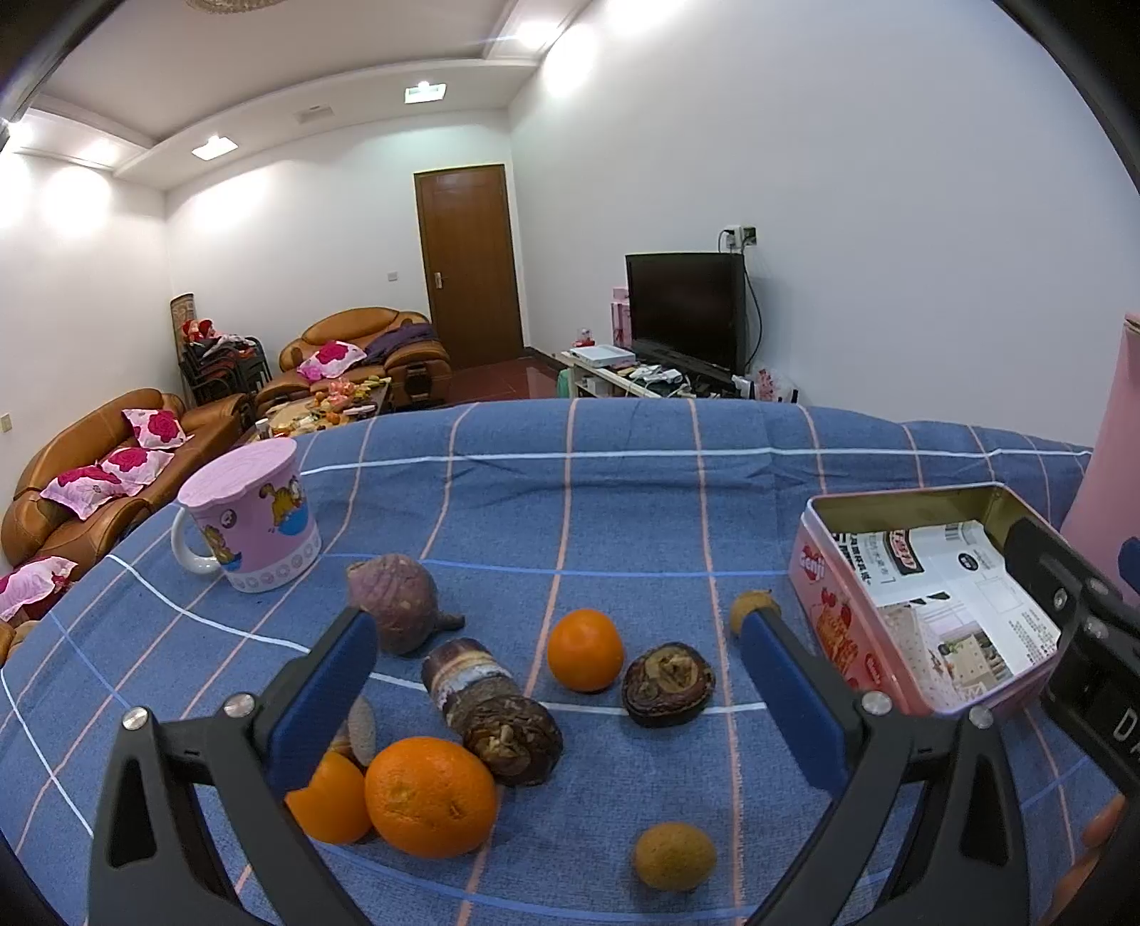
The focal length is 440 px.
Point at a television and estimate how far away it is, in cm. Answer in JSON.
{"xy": [686, 300], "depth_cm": 158.4}
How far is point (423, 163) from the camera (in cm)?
317.9
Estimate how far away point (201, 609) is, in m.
0.233
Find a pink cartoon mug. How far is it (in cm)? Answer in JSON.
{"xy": [247, 503], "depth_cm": 22.8}
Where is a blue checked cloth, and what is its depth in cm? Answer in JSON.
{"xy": [643, 512], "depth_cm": 28.1}
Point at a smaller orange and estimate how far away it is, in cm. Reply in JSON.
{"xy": [583, 651], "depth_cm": 17.3}
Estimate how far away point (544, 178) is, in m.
2.898
